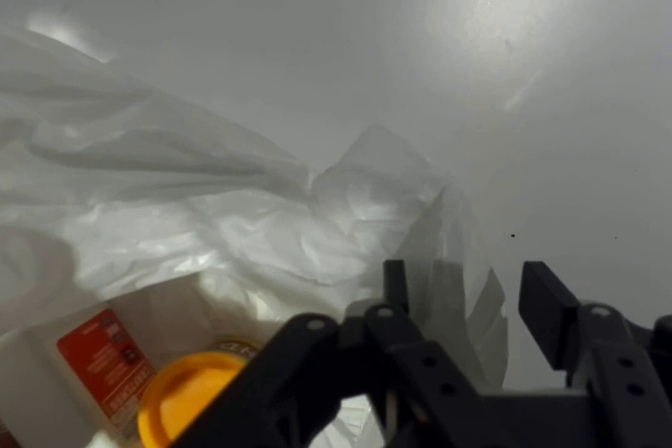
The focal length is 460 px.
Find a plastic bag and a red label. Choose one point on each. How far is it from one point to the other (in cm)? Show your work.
Plastic bag: at (141, 195), depth ~ 19.6 cm
Red label: at (99, 350), depth ~ 20.2 cm
Offset in the image plane ~ 7.2 cm
Depth offset = 20.2 - 19.6 = 0.6 cm
Total distance = sqrt(offset in the image plane**2 + depth offset**2) = sqrt(7.2**2 + 0.6**2) = 7.2 cm
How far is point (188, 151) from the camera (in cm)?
19.6
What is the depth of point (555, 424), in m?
0.088
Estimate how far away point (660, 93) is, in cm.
23.6
